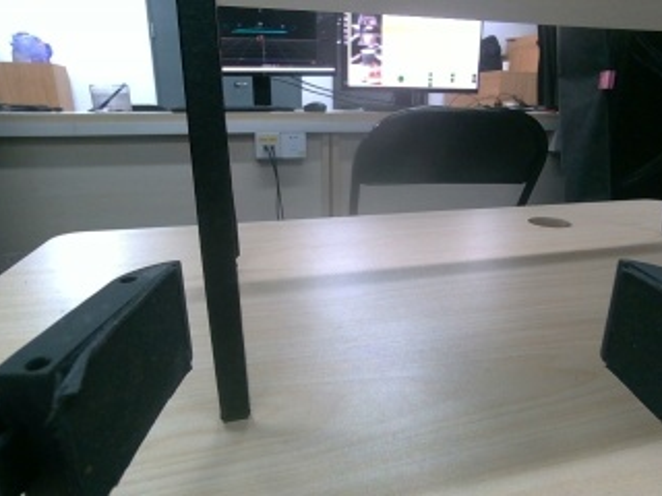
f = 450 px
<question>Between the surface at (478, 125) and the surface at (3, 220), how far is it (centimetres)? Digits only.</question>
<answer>140.9</answer>
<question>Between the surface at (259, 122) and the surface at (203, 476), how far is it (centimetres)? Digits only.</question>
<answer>140.6</answer>
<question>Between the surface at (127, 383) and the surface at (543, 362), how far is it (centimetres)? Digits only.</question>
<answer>22.9</answer>
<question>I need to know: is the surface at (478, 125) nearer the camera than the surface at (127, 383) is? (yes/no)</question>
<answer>no</answer>
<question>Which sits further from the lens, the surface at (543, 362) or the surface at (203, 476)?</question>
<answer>surface at (543, 362)</answer>
